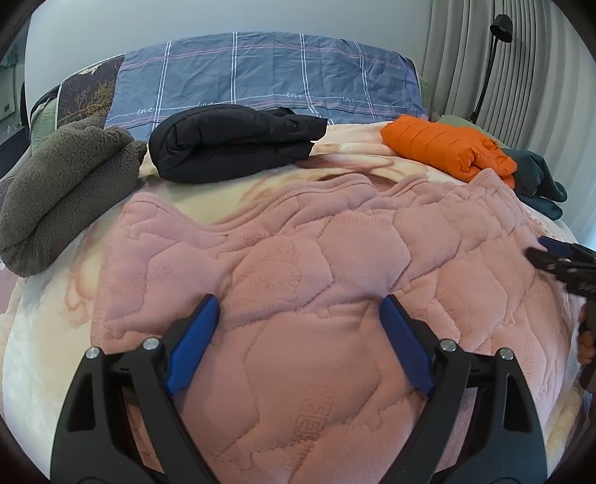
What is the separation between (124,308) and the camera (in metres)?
0.08

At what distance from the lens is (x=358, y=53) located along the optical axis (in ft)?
2.74

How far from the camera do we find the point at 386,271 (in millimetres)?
116

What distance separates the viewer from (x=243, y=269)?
11.7 centimetres

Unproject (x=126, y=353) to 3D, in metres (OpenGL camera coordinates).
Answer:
(-0.065, -0.043, -0.061)

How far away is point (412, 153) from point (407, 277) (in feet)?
1.44

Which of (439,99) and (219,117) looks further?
(439,99)

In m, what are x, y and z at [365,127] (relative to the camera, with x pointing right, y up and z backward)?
(0.209, 0.350, -0.624)

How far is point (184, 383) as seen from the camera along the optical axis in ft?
0.22

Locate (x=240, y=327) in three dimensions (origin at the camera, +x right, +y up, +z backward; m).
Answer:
(-0.026, -0.040, -0.099)

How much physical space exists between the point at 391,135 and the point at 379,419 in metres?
0.61

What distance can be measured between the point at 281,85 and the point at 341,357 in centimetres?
99.3

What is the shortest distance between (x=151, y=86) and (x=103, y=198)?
31.60 inches

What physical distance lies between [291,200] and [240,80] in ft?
2.95

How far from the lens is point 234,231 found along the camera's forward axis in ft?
0.48

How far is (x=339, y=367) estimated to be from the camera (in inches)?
3.28

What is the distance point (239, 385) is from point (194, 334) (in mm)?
28

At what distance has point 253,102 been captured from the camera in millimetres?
774

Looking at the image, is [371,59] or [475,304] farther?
[371,59]

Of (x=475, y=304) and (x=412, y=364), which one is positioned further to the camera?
(x=475, y=304)

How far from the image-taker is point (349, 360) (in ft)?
0.28

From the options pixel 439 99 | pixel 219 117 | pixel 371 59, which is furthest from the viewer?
pixel 439 99

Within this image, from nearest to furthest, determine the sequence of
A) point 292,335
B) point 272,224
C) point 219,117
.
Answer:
point 292,335 → point 272,224 → point 219,117
